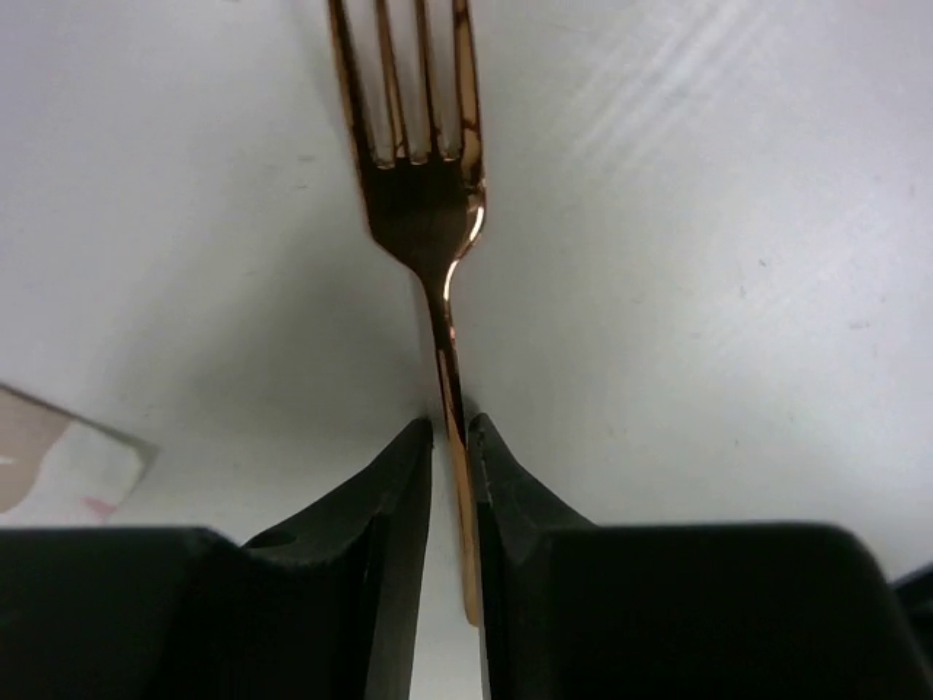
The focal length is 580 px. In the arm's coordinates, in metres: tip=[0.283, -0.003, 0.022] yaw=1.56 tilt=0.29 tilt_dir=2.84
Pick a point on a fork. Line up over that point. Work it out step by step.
Fork: at (426, 196)
Where the gripper would land: (449, 427)
Error right in the picture ≈ -0.003 m
Error up in the picture ≈ 0.063 m
Picture right, in the arm's axes = (cos(yaw), sin(yaw)) = (cos(1.56), sin(1.56)) = (0.011, 1.000)
Picture up, in the arm's axes = (-sin(yaw), cos(yaw)) = (-1.000, 0.011)
Move = error right · picture right + error up · picture up = -0.003 · (0.011, 1.000) + 0.063 · (-1.000, 0.011) = (-0.063, -0.002) m
New position = tip + move = (0.283, -0.003) + (-0.063, -0.002) = (0.220, -0.005) m
Length of the move = √((-0.063)² + (-0.002)²) = 0.063 m
Already lined up (within 0.02 m)? 0.063 ≥ 0.02, so no
